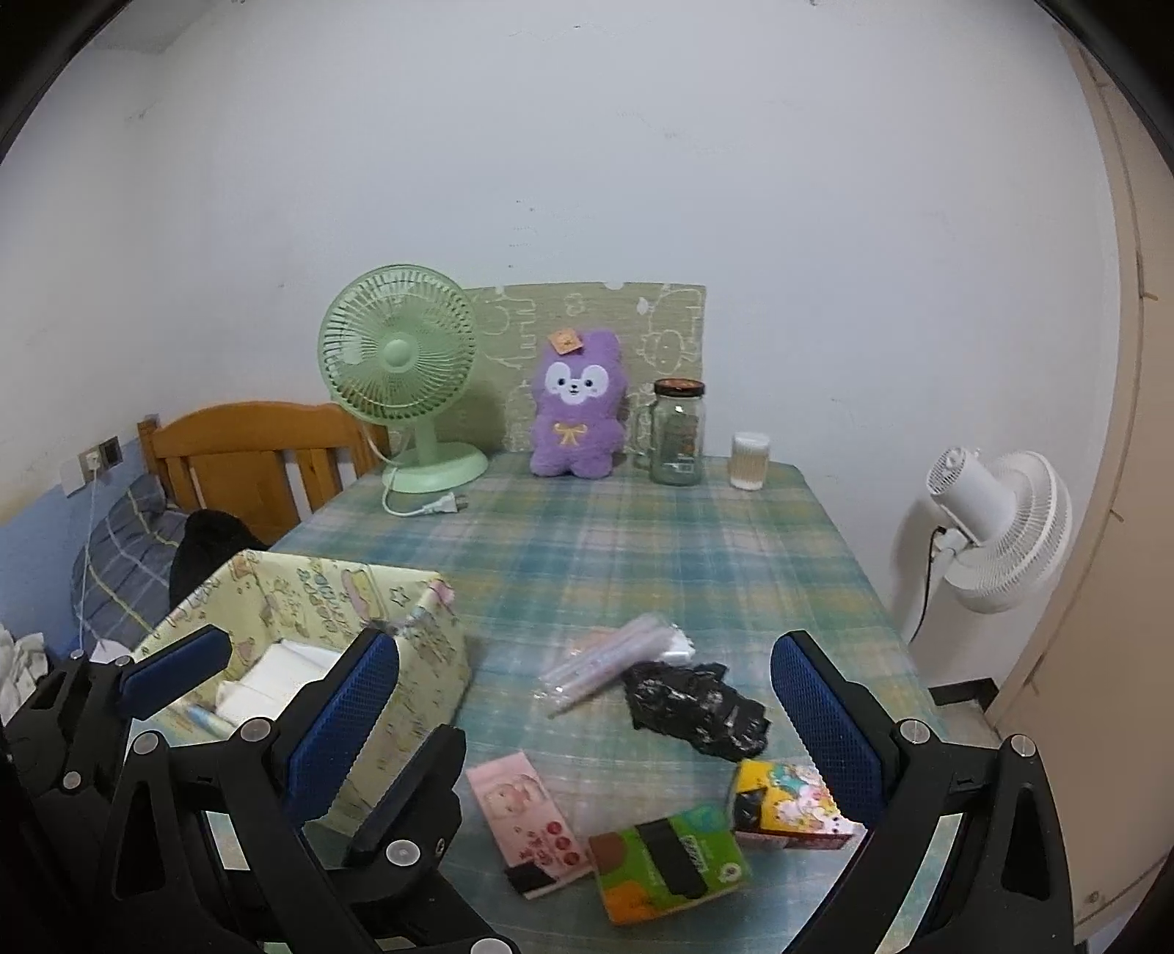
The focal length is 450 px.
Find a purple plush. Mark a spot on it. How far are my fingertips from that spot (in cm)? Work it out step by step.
Where the fingertips would meet: at (587, 629), depth ≈ 12.9 cm
Purple plush: at (577, 432), depth ≈ 63.2 cm
Forward = object depth − fingertip depth = 63.2 − 12.9 = 50.3 cm
Right of the fingertips ≈ -1.0 cm
Down from the fingertips ≈ -13.8 cm
Straight-line distance = √(forward² + right² + down²) = √(50.3² + (-1.0)² + (-13.8)²) = 52.2 cm
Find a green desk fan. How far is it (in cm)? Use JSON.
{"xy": [397, 339], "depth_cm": 49.8}
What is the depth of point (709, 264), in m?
0.599
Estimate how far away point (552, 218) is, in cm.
59.8
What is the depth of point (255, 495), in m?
0.876
